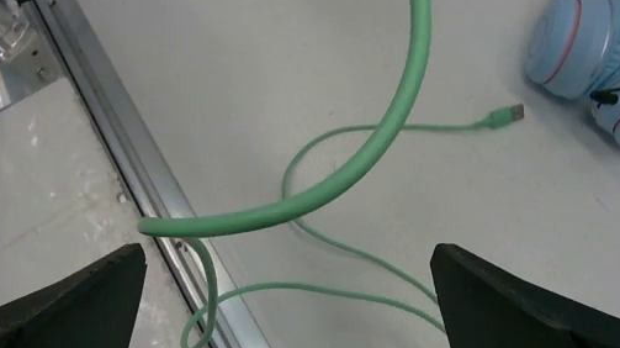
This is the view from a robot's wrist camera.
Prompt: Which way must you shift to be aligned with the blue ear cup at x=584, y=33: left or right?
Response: right

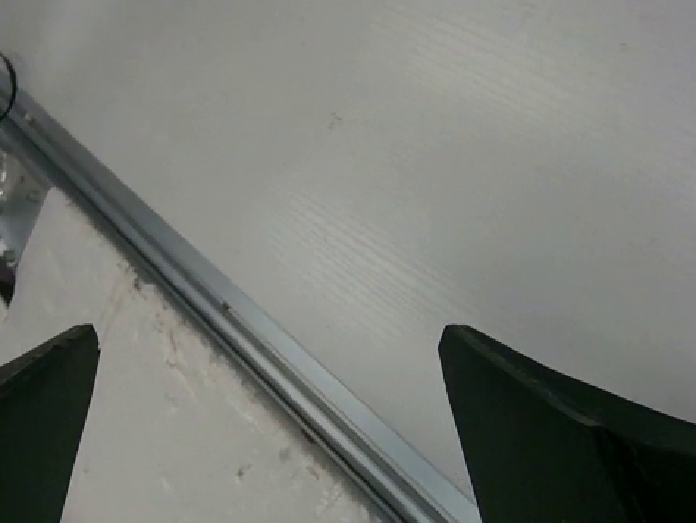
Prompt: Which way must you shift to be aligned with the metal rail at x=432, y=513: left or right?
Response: right

